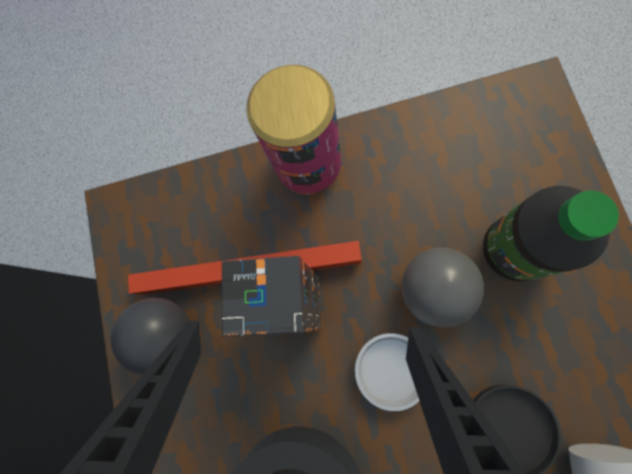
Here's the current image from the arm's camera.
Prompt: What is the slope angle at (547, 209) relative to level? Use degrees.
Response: 54°

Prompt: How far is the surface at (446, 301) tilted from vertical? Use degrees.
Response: 65°

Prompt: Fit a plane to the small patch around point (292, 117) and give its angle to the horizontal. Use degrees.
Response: 0°

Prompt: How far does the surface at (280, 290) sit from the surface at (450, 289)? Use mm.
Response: 137 millimetres

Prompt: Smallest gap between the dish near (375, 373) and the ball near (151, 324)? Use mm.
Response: 147 millimetres

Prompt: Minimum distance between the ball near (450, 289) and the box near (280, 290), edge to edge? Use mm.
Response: 73 millimetres

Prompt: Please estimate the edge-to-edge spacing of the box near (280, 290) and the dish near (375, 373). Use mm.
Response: 40 millimetres

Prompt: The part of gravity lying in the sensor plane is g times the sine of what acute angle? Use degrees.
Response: 13°

